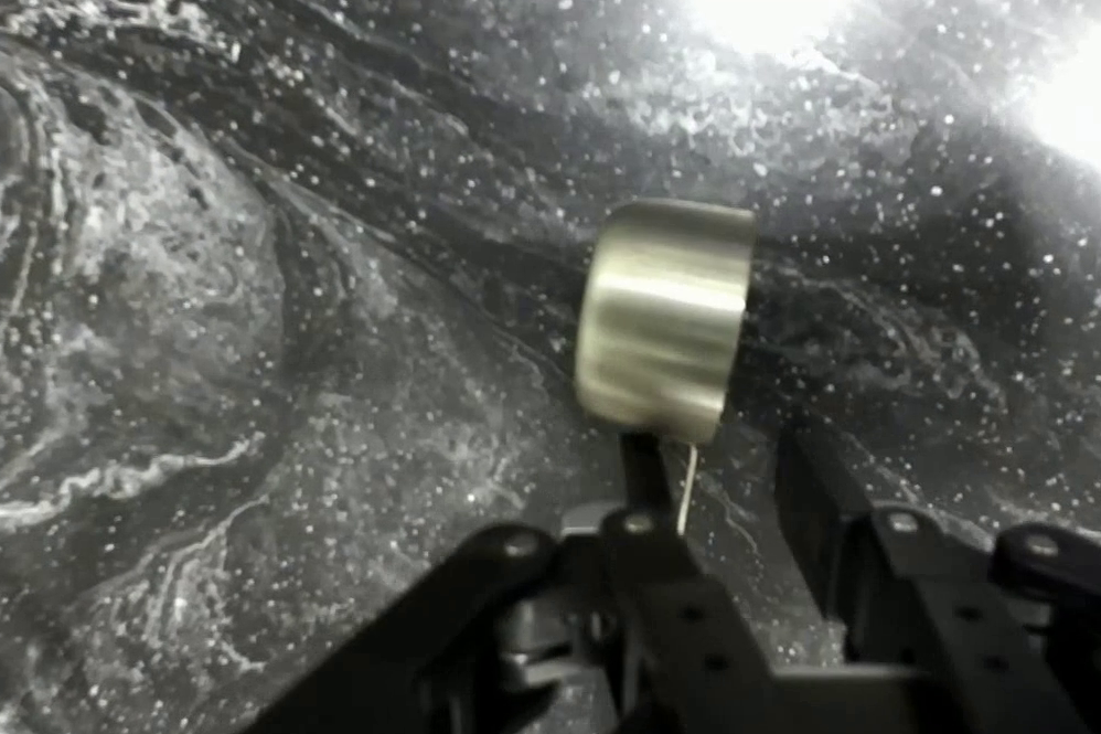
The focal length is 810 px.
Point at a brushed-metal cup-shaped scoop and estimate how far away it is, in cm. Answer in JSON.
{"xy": [669, 319], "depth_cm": 13.1}
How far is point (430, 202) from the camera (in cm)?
16.7
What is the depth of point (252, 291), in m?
0.18
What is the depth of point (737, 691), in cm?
8.3
